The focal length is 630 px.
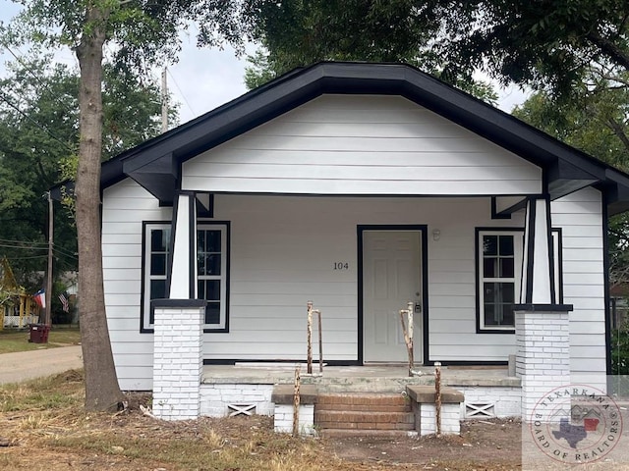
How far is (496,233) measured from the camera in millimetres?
9297

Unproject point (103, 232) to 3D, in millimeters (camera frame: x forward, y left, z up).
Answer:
(9078, 3056, 50)

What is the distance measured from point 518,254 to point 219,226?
4.44 m

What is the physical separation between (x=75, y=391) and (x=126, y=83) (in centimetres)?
594

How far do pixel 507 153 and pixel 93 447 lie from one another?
18.4ft

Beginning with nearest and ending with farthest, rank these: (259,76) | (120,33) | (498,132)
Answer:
(498,132) < (120,33) < (259,76)

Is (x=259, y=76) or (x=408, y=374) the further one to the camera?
(x=259, y=76)

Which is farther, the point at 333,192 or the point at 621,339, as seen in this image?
the point at 621,339

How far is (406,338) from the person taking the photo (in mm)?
7316

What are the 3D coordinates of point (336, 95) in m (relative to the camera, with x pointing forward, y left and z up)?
(7.62, -0.27, 1.70)

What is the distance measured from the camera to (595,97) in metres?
13.1

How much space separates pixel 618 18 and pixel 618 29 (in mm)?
413

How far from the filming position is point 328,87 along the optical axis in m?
7.58

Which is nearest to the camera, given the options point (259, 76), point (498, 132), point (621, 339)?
point (498, 132)

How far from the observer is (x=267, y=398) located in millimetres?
7520

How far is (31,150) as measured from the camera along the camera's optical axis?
104 ft

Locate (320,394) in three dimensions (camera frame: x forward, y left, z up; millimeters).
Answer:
(7301, -74, -1862)

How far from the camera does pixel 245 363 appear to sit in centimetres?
902

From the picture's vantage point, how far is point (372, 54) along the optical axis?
1273 cm

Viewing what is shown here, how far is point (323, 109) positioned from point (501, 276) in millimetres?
3810

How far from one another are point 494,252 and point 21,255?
32517 millimetres

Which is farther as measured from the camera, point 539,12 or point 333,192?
point 539,12

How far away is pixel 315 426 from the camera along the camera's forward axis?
685 cm
